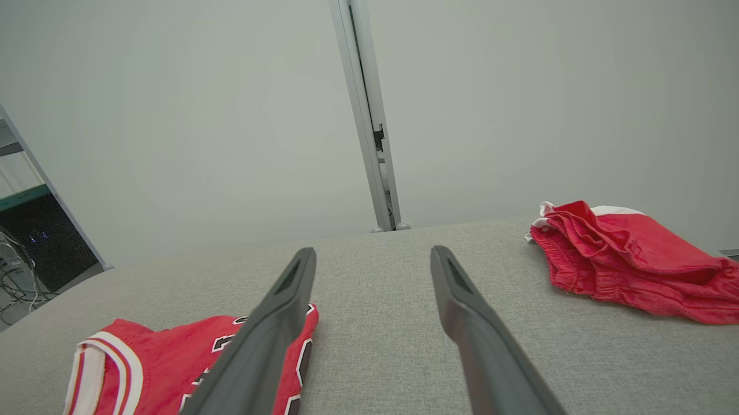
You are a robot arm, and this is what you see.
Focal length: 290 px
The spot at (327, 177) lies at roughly 72.9 cm from the camera.
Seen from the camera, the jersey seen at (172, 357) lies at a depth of 23.9 cm.
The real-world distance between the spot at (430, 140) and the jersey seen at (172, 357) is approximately 60.2 cm.
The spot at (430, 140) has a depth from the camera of 66.5 cm.
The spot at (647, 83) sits 54.7 cm from the camera.
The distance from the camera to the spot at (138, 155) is 74.4 cm.
